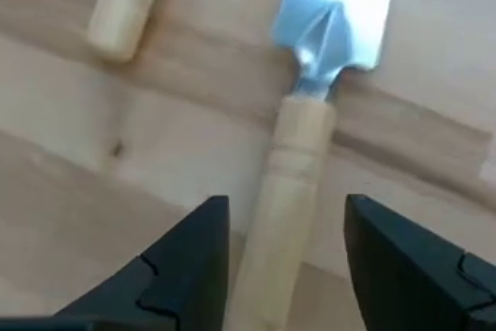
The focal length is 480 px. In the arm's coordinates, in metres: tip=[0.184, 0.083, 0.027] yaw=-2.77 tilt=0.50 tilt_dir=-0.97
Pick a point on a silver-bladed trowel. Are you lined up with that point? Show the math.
Silver-bladed trowel: at (330, 24)
Going straight down, the gripper lands at: (300, 212)
Error right in the image ≈ 0.011 m
Error up in the image ≈ 0.058 m
Image right, in the arm's axes = (cos(yaw), sin(yaw)) = (cos(-2.77), sin(-2.77)) = (-0.932, -0.363)
Image up, in the arm's axes = (-sin(yaw), cos(yaw)) = (0.363, -0.932)
Move = error right × image right + error up × image up = 0.011 × (-0.932, -0.363) + 0.058 × (0.363, -0.932) = (0.011, -0.058) m
New position = tip + move = (0.184, 0.083) + (0.011, -0.058) = (0.195, 0.025) m
Distance to move = √(0.011² + (-0.058)²) = 0.059 m
Lined up (within 0.02 m)? 0.059 ≥ 0.02, so no
